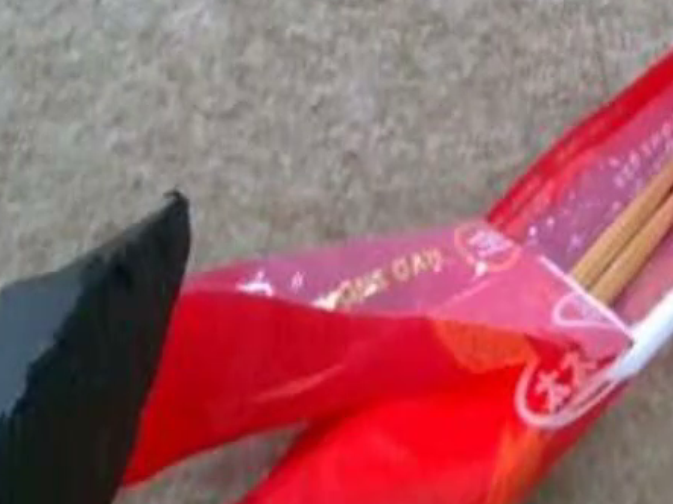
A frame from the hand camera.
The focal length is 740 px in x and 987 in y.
### How far into the scene is the spot at (511, 501), counting from the camera, in centimeters? Answer in a sentence.
The estimated depth of the spot at (511, 501) from the camera is 14.9cm.

### Where in the image can you see a red wrapper? Not visible? Then just say 'skip'.
(371, 418)

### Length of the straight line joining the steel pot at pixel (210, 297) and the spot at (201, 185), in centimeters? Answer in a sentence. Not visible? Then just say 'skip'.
skip

